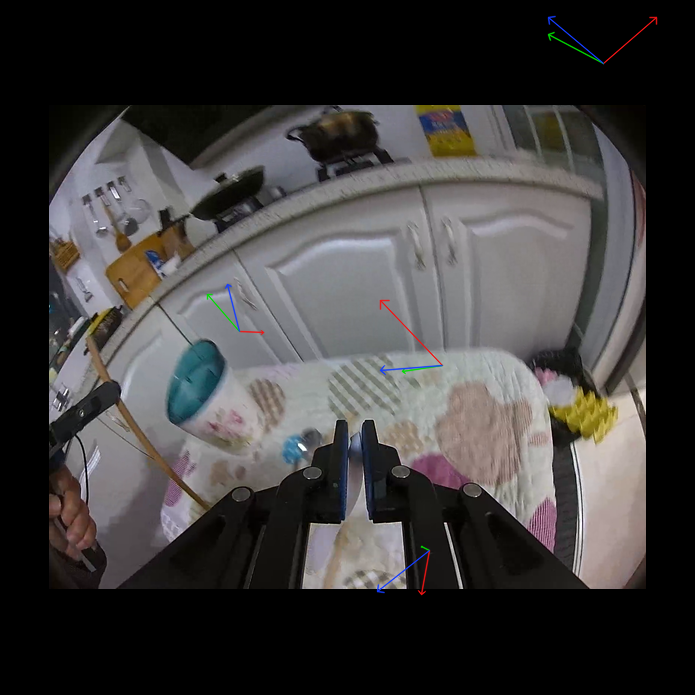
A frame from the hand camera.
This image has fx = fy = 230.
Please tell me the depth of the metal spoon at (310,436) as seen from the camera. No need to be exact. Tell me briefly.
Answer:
About 0.27 m.
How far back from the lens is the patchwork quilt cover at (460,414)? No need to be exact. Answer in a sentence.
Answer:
It's roughly 0.24 m from the lens.
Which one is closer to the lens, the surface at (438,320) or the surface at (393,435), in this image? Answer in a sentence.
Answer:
That would be the surface at (393,435).
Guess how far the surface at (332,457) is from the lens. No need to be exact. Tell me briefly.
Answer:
Looks like 0.09 m.
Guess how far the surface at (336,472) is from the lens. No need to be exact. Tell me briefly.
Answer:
Looks like 0.08 m.
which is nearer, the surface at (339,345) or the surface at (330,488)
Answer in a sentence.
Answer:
The surface at (330,488) is closer to the camera.
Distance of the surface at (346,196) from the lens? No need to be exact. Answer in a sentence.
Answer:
I'd say 0.33 m.
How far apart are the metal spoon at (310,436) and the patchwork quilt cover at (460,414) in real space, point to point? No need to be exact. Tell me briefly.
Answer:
Best guess: 0.18 m.
